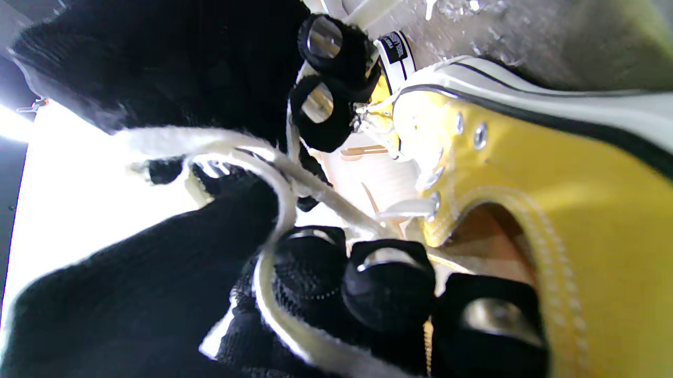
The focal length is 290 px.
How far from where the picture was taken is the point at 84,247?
25.54 inches

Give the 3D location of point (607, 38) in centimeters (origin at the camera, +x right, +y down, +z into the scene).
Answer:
(8.8, -5.2, 8.8)

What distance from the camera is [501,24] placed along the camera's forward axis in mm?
144

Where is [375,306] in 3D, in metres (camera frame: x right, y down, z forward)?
(0.014, 0.029, 0.080)

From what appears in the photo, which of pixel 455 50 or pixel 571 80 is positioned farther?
pixel 455 50

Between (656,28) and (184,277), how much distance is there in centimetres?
13.9

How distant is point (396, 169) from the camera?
53.4cm

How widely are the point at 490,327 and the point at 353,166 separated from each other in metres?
0.494

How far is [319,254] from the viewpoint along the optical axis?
95 millimetres

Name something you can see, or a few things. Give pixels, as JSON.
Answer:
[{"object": "white shoelace", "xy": [286, 209]}]

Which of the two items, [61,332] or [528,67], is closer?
[61,332]

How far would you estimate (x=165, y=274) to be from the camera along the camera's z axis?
0.072 metres

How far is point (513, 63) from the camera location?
0.472 ft

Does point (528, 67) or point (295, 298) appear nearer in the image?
point (295, 298)

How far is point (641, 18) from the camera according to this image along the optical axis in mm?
75

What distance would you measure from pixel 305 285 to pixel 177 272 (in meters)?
0.037

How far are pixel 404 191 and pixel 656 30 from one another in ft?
1.453

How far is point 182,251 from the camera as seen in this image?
3.01 inches
